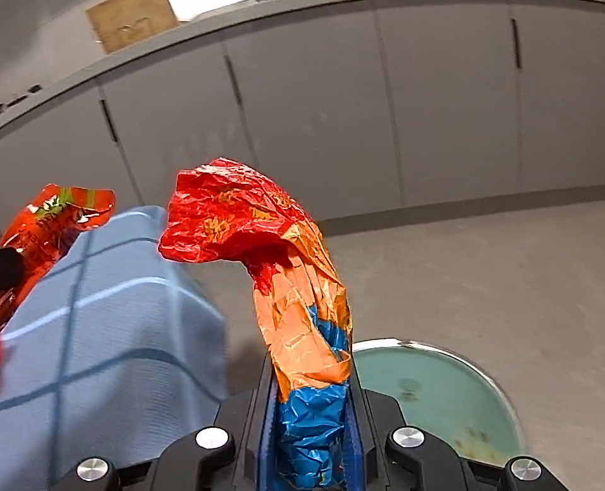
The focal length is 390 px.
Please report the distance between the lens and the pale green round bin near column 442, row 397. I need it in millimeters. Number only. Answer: 323
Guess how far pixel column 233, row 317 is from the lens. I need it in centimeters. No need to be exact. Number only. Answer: 106
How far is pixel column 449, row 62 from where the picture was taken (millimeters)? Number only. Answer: 966
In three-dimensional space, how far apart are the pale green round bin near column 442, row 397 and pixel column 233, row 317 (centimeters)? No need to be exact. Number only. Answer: 81
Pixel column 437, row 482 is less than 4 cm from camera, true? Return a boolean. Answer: False
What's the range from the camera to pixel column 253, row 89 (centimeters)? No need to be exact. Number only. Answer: 105
